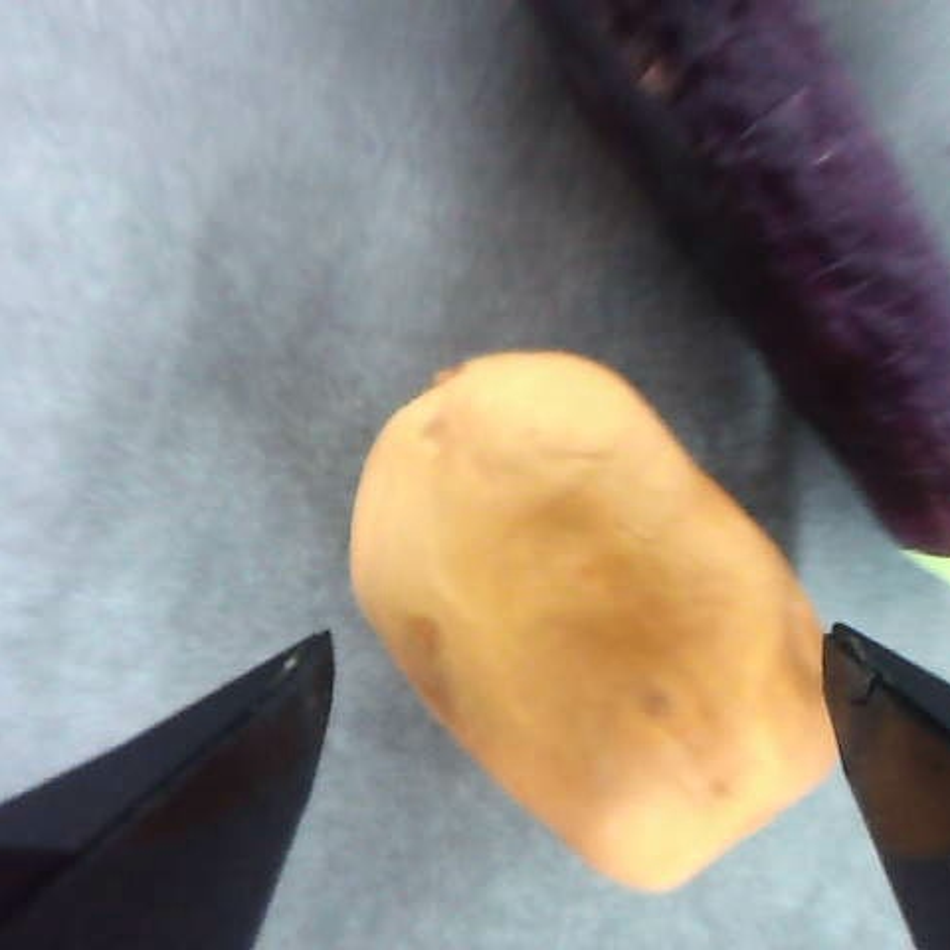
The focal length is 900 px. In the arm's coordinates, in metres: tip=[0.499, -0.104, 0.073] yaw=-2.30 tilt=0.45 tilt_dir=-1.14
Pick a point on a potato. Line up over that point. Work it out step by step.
Potato: at (584, 614)
Spot straight below the gripper: (580, 658)
Error right in the image ≈ 0.000 m
Error up in the image ≈ 0.007 m
Image right, in the arm's axes = (cos(yaw), sin(yaw)) = (cos(-2.30), sin(-2.30)) = (-0.666, -0.746)
Image up, in the arm's axes = (-sin(yaw), cos(yaw)) = (0.746, -0.666)
Move = error right × image right + error up × image up = 0.000 × (-0.666, -0.746) + 0.007 × (0.746, -0.666) = (0.005, -0.005) m
Goal = tip + move = (0.499, -0.104) + (0.005, -0.005) = (0.504, -0.109) m
Distance to move = √(0.005² + (-0.005)²) = 0.007 m
Already lined up (within 0.02 m)? 0.007 < 0.02, so yes
